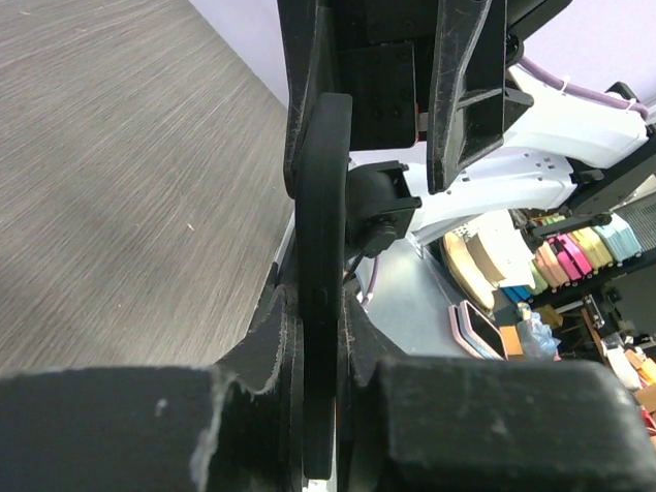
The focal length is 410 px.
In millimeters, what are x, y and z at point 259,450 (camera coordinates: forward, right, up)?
(56, -10, -28)

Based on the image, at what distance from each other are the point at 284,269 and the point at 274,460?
0.39m

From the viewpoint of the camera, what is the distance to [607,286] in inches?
170.01

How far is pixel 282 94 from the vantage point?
2.173 ft

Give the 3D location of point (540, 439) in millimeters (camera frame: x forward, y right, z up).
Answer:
(30, 16, -15)

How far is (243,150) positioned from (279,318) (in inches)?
17.26

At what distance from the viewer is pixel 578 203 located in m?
0.46

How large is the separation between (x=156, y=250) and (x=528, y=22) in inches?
12.70

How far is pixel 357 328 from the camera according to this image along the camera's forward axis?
0.335 feet

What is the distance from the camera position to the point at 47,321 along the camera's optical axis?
0.26 m

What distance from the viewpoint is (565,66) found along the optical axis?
602 mm

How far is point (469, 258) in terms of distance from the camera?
84.8 cm

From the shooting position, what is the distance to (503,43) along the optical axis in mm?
172

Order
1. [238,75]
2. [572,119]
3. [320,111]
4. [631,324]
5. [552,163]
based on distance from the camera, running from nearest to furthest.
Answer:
[320,111]
[572,119]
[552,163]
[238,75]
[631,324]

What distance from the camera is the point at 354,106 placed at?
0.678 ft

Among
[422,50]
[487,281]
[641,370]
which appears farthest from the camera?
[641,370]

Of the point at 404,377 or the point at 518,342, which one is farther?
the point at 518,342

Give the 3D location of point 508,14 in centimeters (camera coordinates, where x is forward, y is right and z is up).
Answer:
(24.0, 10.8, 13.8)

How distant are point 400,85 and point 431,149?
78mm

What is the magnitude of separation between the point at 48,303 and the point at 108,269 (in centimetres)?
5.0

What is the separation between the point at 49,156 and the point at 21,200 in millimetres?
48

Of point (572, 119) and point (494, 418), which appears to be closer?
point (494, 418)

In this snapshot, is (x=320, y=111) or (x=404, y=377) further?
(x=320, y=111)
